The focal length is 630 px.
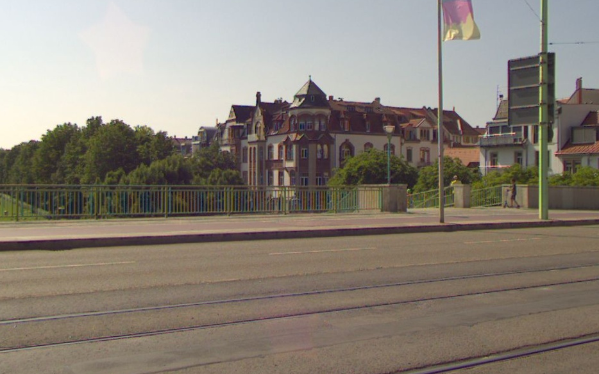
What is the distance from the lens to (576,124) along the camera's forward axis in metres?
65.8

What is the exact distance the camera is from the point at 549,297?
25.2 feet

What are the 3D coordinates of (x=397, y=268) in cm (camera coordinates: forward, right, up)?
(964, 143, -117)

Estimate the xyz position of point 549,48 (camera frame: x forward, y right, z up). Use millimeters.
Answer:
(25089, 9355, 5059)

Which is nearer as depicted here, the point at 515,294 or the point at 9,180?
the point at 515,294

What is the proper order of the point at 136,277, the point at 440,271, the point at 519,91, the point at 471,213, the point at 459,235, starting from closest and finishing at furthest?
the point at 136,277 → the point at 440,271 → the point at 459,235 → the point at 471,213 → the point at 519,91

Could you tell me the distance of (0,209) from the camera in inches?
696

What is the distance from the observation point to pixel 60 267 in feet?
31.5

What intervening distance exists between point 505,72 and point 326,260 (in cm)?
1828

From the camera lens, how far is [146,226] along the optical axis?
15.7 meters

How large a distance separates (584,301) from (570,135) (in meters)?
63.6

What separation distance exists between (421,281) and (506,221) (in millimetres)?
15426

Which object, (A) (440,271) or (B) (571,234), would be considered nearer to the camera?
(A) (440,271)

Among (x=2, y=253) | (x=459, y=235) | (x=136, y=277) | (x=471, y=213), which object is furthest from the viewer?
(x=471, y=213)

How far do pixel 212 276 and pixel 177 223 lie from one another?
857 cm

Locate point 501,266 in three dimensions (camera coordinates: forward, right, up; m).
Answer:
(10.44, 3.14, -1.20)

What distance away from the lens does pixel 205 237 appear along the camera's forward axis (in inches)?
604

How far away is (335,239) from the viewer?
15.4m

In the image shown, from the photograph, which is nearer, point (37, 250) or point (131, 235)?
point (37, 250)

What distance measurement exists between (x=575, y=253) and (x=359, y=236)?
523 centimetres

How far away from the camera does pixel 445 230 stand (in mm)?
18502

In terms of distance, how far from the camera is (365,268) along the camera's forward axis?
9.56 meters

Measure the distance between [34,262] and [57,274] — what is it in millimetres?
1482
